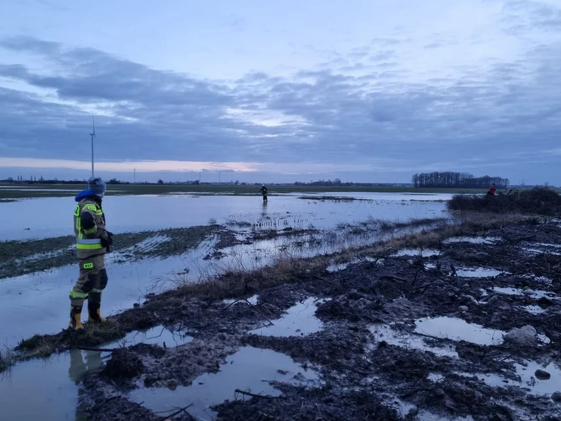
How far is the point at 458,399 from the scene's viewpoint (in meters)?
4.90

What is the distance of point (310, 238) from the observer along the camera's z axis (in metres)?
20.7

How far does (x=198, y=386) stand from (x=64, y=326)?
3.98 m

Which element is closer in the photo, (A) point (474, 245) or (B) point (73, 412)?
(B) point (73, 412)

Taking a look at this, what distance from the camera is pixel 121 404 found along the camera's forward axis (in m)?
4.89

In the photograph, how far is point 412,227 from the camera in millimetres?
26621

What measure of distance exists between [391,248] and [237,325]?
10.4m

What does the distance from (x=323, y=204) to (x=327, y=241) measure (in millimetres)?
30709

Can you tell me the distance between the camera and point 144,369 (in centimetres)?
584

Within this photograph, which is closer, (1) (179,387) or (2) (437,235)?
(1) (179,387)

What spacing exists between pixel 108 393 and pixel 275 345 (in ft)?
8.70

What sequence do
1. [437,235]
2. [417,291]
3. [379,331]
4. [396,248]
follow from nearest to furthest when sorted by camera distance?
[379,331] → [417,291] → [396,248] → [437,235]

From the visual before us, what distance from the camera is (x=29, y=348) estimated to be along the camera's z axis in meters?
6.67

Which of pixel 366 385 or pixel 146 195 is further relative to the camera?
pixel 146 195

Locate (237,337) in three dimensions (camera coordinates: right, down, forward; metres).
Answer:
(-0.75, 2.20, 7.20)

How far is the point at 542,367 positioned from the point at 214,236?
685 inches

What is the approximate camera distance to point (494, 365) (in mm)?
5940

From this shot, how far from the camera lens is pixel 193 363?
607cm

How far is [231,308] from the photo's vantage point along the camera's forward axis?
8.81m

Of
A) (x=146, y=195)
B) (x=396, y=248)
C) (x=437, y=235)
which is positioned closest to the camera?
(x=396, y=248)

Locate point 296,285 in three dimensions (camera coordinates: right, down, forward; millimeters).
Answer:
(429, 1961, 10738)

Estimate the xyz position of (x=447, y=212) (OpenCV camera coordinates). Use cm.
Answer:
(1588, 24, 3913)

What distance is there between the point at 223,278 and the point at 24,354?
5251 millimetres
